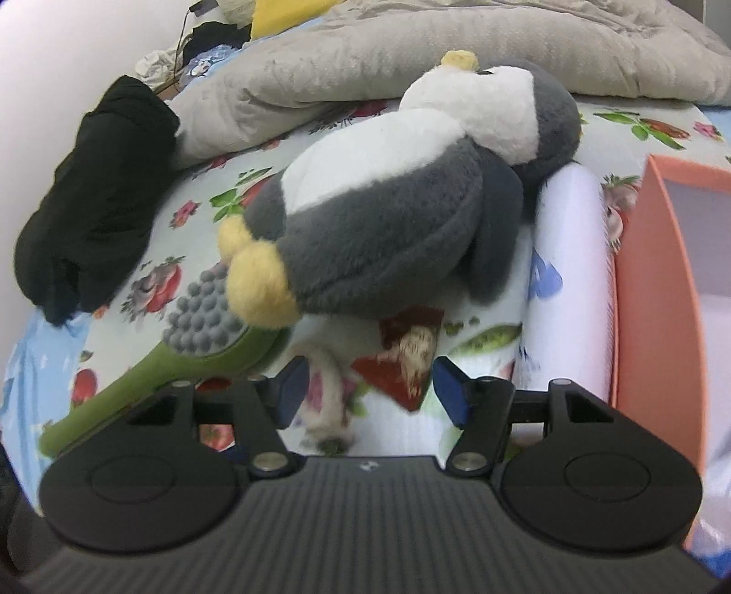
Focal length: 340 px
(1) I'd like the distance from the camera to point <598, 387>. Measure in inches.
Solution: The depth is 5.4 inches.
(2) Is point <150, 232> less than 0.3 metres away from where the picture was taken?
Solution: No.
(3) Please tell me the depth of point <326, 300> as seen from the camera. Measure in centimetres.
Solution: Maybe 16.5 centimetres.
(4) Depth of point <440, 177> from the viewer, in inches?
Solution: 7.0 inches.
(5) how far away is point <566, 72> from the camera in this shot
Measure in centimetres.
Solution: 30.0 centimetres.
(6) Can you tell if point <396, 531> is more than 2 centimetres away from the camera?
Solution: Yes.
